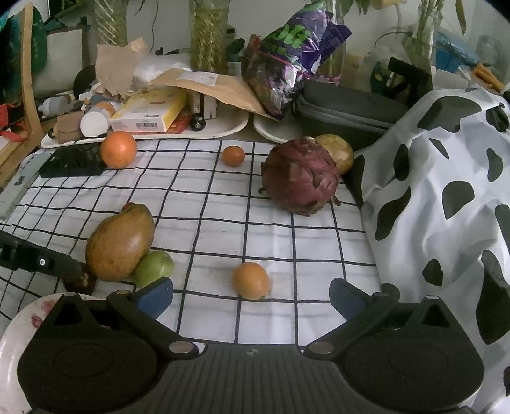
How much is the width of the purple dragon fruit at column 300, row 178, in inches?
Around 3.0 in across.

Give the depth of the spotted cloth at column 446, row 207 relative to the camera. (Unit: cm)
Its depth is about 17.7 cm.

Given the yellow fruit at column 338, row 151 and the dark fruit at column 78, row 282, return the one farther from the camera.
The yellow fruit, I'd say.

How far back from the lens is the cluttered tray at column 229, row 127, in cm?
Looks like 33.9 cm.

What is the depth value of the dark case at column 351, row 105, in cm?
Roughly 27.7 cm.

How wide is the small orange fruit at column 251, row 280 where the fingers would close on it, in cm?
Best guess: 3.0 cm.

